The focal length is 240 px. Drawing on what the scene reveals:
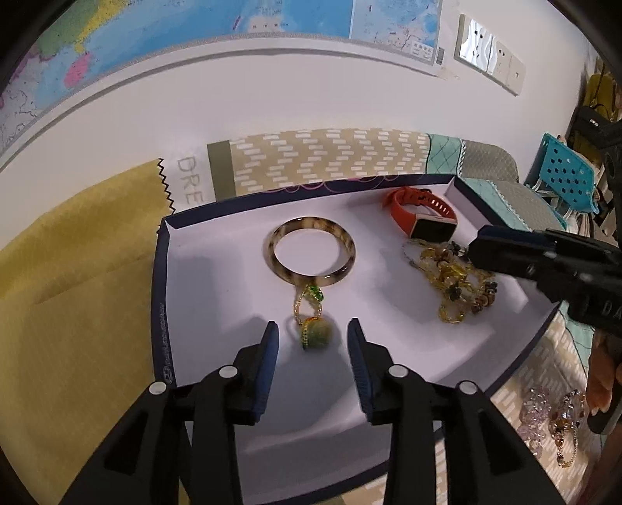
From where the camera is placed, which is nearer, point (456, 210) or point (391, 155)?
point (456, 210)

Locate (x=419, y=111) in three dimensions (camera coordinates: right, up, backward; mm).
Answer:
(153, 222, -257)

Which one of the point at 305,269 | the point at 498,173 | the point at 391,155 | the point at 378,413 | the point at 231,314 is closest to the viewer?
the point at 378,413

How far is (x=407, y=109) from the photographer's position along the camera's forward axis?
25.0 centimetres

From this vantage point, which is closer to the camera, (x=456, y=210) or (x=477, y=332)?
(x=477, y=332)

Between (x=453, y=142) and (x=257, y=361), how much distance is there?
1.327 ft

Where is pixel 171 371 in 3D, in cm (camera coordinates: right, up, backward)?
(-6.9, -5.1, -9.5)

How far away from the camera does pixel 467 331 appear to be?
0.459 feet

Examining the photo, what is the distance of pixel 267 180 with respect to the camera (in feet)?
0.782

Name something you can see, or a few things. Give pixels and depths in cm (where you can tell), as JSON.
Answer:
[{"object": "beaded charm", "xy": [311, 319], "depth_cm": 13.1}, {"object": "patterned cloth", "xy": [331, 159], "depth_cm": 25.0}, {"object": "tortoiseshell bangle", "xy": [311, 251]}]

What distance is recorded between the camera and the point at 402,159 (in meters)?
0.285

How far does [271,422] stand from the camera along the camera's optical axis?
10.3 centimetres

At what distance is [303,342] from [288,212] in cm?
10.4

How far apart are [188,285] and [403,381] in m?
0.141

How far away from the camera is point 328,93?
209 mm

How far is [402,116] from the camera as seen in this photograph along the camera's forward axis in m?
0.257

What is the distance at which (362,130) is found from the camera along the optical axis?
0.246m

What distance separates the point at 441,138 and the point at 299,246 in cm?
29.9
